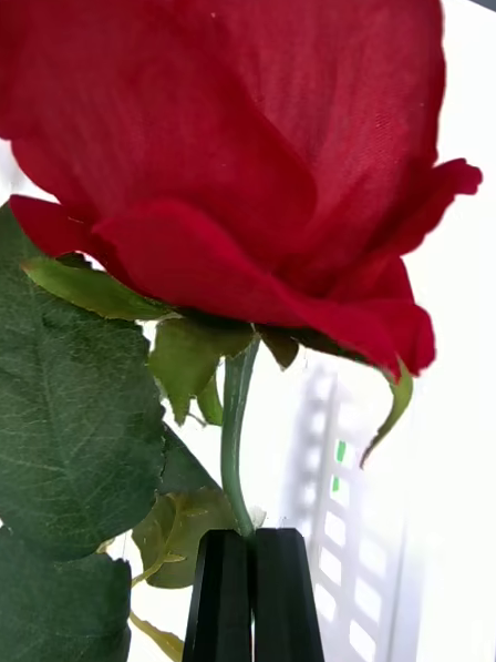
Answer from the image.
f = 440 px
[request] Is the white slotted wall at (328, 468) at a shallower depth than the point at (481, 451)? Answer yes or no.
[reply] Yes
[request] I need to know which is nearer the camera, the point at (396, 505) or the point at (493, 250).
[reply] Closer: the point at (396, 505)
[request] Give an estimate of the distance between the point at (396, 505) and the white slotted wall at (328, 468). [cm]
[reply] Best guess: 6.4 cm.
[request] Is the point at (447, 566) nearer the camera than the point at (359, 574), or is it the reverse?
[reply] The closer one is the point at (359, 574).
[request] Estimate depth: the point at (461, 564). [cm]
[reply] Close to 36.2 cm.
